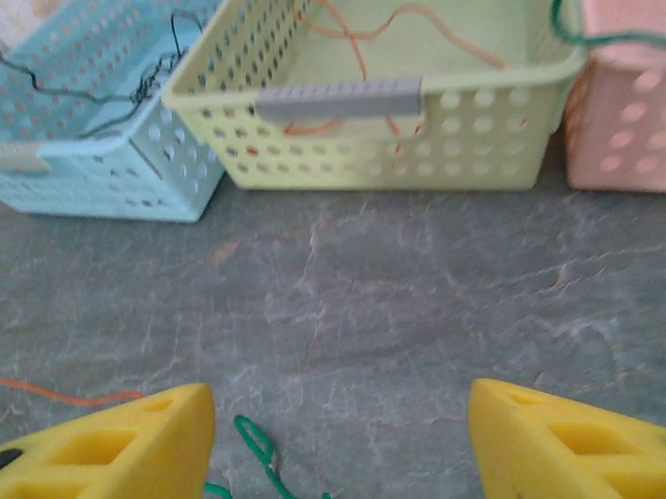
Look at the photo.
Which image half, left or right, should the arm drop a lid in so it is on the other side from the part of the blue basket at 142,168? Right.
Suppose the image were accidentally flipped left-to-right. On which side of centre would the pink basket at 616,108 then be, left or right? Left.
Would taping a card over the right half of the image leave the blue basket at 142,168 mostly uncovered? Yes.
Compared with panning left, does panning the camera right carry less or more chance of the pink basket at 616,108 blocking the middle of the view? More.
